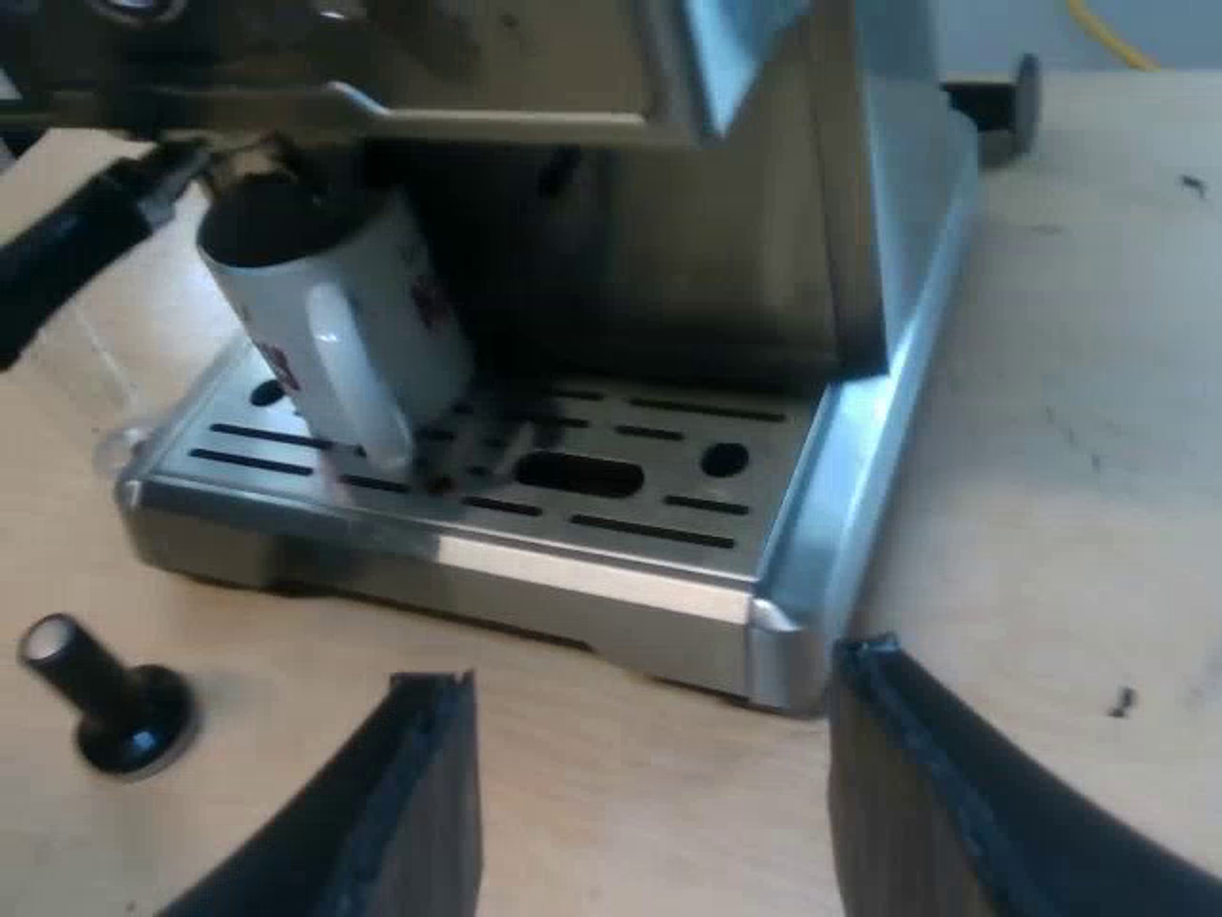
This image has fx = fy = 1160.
**Hauling the tamper over to the white mug, which side of the tamper is the trailing side, right or left?**
left

**Suppose a calibration error shifted a marker from the tamper to the white mug. In which direction is the shift, right or left?**
right

